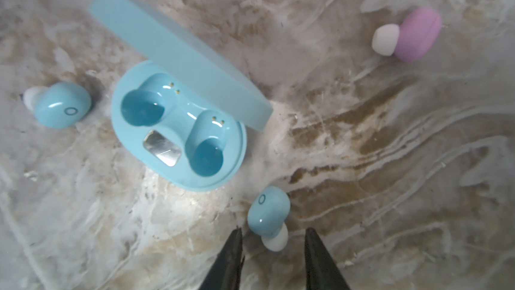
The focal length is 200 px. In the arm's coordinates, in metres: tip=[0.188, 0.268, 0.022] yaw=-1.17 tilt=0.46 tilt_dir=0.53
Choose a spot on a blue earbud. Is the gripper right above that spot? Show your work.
Blue earbud: pixel (268, 212)
Going straight down, the gripper lands at: (270, 240)
Error right in the image: about 0.000 m
Error up in the image: about 0.014 m
Image right, in the arm's axes = (cos(yaw), sin(yaw)) = (cos(-1.17), sin(-1.17)) = (0.390, -0.921)
Image up, in the arm's axes = (-sin(yaw), cos(yaw)) = (0.921, 0.390)
Move = error right * image right + error up * image up = 0.000 * (0.390, -0.921) + 0.014 * (0.921, 0.390) = (0.013, 0.005) m
New position = tip + move = (0.188, 0.268) + (0.013, 0.005) = (0.201, 0.273) m
Length of the move = sqrt(0.013^2 + 0.005^2) = 0.014 m
Lined up (within 0.02 m)? 0.014 < 0.02, so yes
